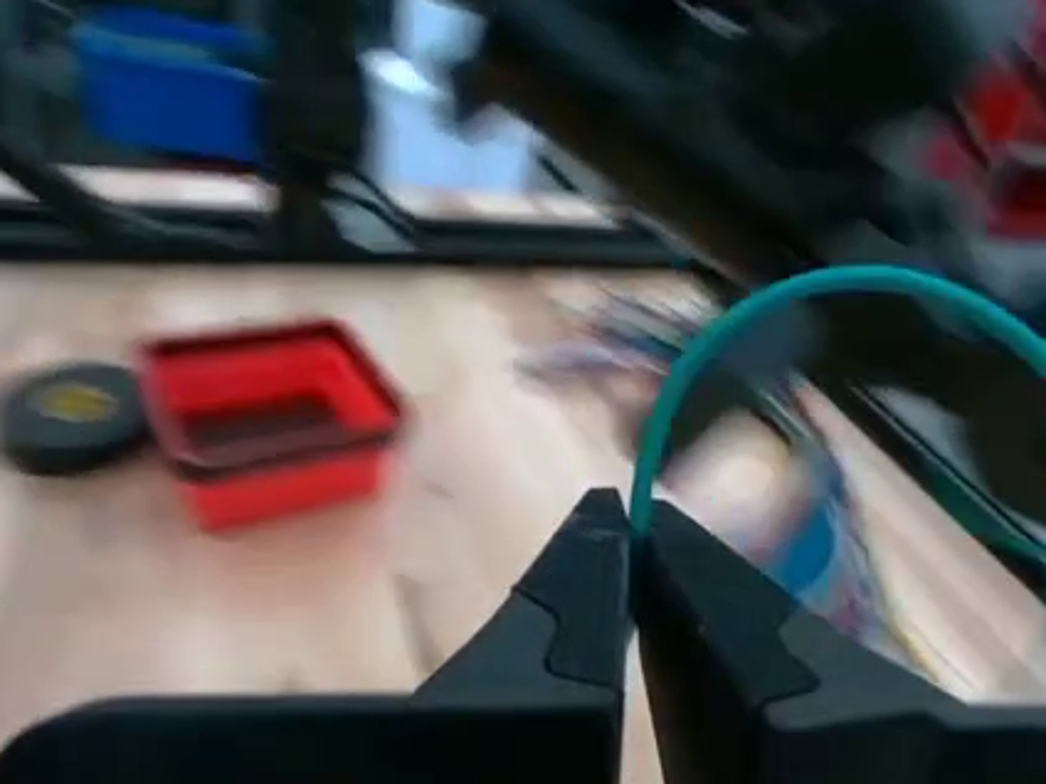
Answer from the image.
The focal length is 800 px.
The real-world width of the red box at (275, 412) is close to 11.7 cm.
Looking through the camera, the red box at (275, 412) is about 45.8 cm away.
